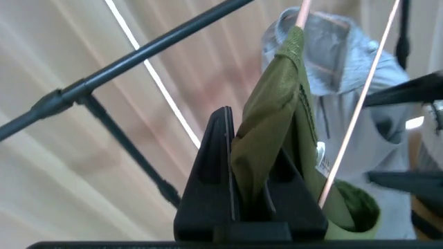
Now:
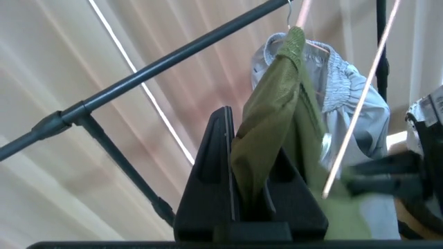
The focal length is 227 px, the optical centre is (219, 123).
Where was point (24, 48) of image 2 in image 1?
[21, 23]
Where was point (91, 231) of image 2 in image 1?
[97, 212]
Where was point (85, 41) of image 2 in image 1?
[85, 16]
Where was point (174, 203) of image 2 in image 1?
[179, 186]
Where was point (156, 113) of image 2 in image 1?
[161, 95]
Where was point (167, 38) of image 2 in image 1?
[172, 14]
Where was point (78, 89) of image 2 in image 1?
[80, 69]
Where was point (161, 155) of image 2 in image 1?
[166, 138]
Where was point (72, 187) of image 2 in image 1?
[77, 168]
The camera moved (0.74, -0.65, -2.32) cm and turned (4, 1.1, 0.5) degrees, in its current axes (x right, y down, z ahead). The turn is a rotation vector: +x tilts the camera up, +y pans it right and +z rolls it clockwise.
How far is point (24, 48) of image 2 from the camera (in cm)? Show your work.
Same point in image 1: (21, 23)
Lens distortion: small
Corrected for the turn = (21, 23) rotated by (-4, -1.1, -0.5) degrees = (18, 42)
Shift in x = 18 - 24 = -6 px, too small to triangulate
Estimated depth: about 53.6 cm
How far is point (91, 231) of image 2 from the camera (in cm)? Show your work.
Same point in image 1: (97, 212)
Lens distortion: small
Corrected for the turn = (97, 212) rotated by (-4, -1.1, -0.5) degrees = (88, 233)
Shift in x = 88 - 91 = -3 px, too small to triangulate
Estimated depth: about 84.6 cm
